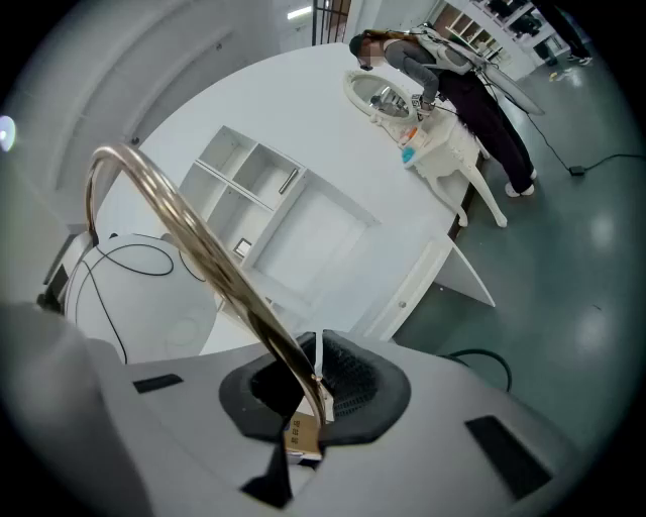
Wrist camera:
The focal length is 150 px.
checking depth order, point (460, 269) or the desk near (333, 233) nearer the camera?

Point (460, 269).

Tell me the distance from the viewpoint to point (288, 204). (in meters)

0.886 meters.

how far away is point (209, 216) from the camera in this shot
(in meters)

0.732 meters.

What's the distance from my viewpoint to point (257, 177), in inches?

37.0 inches.

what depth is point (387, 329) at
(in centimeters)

48.5 centimeters.

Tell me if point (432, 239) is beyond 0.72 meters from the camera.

No.

